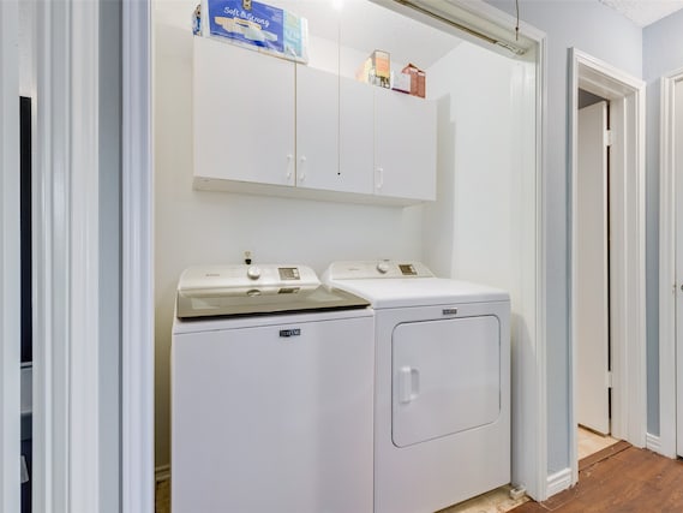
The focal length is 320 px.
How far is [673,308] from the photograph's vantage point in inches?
74.7

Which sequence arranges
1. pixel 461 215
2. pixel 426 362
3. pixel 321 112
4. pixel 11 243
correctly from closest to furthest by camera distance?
pixel 11 243
pixel 426 362
pixel 321 112
pixel 461 215

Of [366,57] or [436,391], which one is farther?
[366,57]

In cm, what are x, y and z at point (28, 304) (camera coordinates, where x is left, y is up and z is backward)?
(72, -11, -73)

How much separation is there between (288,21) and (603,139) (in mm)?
2074

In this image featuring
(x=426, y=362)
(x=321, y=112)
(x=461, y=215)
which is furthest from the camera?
(x=461, y=215)

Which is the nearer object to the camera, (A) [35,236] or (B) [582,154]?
(A) [35,236]

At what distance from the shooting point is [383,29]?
201 cm

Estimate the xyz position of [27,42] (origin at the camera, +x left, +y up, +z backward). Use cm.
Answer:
(66, 45, -66)

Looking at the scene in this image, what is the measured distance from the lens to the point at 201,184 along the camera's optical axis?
65.6 inches

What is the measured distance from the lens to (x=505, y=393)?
163cm

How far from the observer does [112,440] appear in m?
0.72

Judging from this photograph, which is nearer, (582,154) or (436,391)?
(436,391)

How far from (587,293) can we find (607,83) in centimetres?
131

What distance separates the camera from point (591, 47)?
179 cm

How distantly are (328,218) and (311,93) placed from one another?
743 mm

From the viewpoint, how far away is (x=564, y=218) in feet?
5.53

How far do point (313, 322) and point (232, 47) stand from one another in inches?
52.9

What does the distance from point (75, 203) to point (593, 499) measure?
95.0 inches

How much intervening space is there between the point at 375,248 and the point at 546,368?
119cm

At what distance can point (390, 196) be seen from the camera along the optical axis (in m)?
1.95

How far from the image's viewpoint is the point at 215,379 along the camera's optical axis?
3.57 ft

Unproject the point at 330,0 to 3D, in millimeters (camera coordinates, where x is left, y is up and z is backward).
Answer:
(62, 1416, -1784)
